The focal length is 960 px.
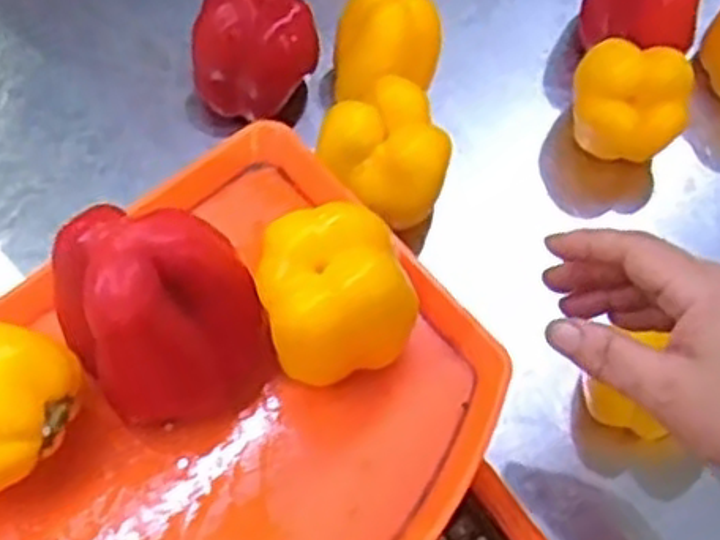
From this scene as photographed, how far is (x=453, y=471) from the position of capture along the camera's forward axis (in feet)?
1.425

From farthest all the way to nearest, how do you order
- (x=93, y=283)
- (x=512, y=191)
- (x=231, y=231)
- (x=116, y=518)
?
(x=512, y=191), (x=231, y=231), (x=116, y=518), (x=93, y=283)

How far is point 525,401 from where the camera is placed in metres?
0.721

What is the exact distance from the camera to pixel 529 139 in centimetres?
71.4

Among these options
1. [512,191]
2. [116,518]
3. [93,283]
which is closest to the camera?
[93,283]

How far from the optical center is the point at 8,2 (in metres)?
0.714

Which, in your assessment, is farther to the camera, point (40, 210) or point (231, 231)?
point (40, 210)

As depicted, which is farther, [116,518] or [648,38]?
[648,38]

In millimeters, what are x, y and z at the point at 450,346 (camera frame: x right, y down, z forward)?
(44, 37, 466)

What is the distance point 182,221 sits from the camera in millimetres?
388

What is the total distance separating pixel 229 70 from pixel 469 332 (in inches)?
10.27

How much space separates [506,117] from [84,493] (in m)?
0.415

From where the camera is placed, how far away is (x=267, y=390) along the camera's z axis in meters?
0.450

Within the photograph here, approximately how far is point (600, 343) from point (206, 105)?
1.171ft

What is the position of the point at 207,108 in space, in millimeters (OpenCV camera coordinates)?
(-103, -109, 656)

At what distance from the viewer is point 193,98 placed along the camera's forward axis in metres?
0.671

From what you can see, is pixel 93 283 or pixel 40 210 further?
pixel 40 210

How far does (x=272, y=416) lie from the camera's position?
1.462 ft

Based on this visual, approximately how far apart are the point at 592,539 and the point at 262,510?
366 millimetres

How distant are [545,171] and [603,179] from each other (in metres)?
0.046

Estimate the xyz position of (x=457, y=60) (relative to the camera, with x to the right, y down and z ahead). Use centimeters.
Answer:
(7.0, -15.1, 70.0)

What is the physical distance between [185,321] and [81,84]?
1.138 feet

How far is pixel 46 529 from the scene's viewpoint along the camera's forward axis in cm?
42.1
